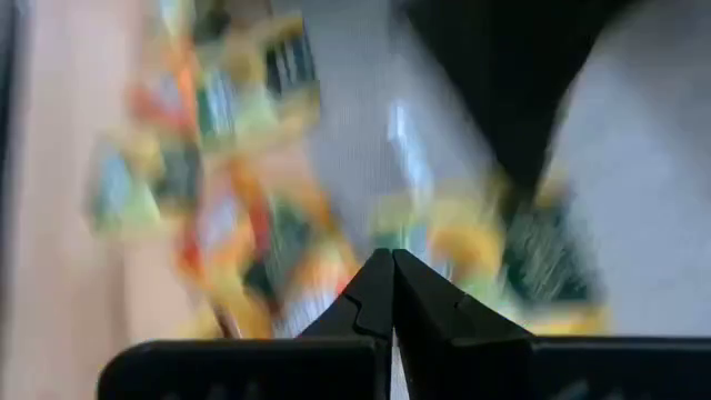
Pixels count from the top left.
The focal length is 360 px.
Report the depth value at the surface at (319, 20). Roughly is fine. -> 23 cm.
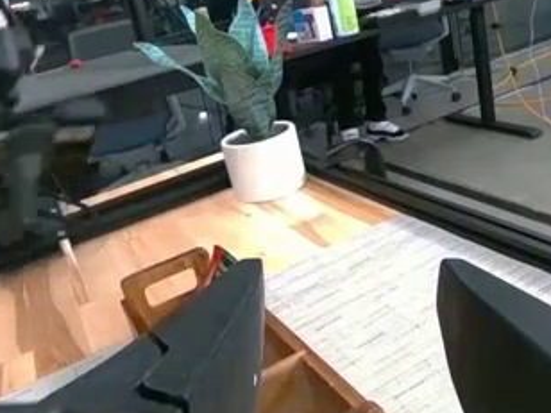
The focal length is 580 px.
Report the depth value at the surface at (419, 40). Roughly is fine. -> 334 cm.
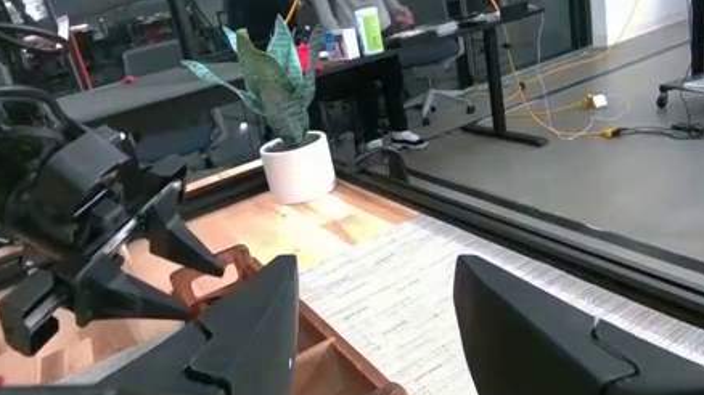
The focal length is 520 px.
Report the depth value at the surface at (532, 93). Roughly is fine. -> 397 cm.
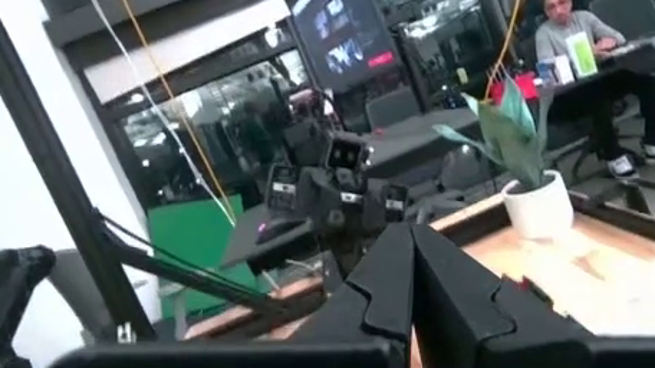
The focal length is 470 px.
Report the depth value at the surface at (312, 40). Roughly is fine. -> 151 cm.
